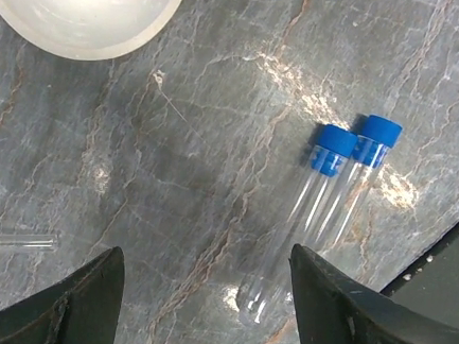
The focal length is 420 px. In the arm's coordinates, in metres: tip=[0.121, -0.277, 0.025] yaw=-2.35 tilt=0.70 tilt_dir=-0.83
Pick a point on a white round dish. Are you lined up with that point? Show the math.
White round dish: pixel (80, 3)
Going straight down, the gripper lands at: (205, 246)
Offset right in the image ≈ -0.039 m
Offset up in the image ≈ 0.084 m
Image right, in the arm's axes = (cos(yaw), sin(yaw)) = (cos(-2.35), sin(-2.35)) = (-0.703, -0.711)
Image up, in the arm's axes = (-sin(yaw), cos(yaw)) = (0.711, -0.703)
Move = offset right * image right + offset up * image up = -0.039 * (-0.703, -0.711) + 0.084 * (0.711, -0.703) = (0.087, -0.031) m
Goal = tip + move = (0.121, -0.277) + (0.087, -0.031) = (0.208, -0.308) m
Length of the move = sqrt(0.087^2 + (-0.031)^2) = 0.092 m
Lined up (within 0.02 m)? 0.092 >= 0.02, so no
